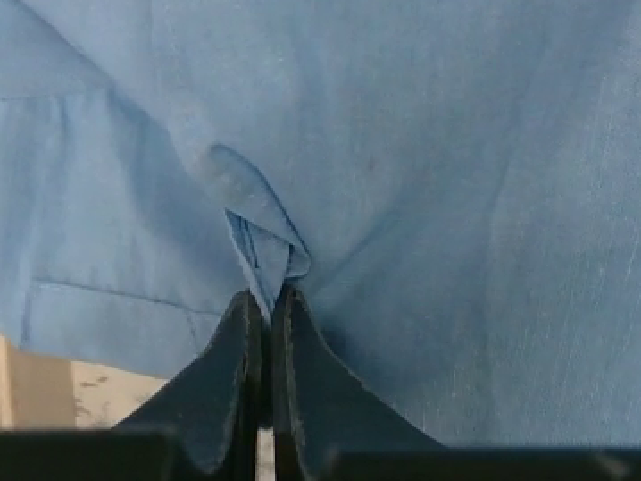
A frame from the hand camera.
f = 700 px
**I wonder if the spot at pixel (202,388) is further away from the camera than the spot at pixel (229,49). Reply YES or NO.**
NO

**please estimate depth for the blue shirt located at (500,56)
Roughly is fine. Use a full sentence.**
Relative to the camera, the blue shirt located at (500,56) sits at a depth of 143 millimeters.

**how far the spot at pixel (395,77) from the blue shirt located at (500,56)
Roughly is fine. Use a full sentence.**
As the crow flies, the spot at pixel (395,77) to the blue shirt located at (500,56) is 22 millimeters.

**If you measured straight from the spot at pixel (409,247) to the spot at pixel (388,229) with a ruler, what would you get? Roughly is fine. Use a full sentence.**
Going straight from the spot at pixel (409,247) to the spot at pixel (388,229) covers 6 millimeters.

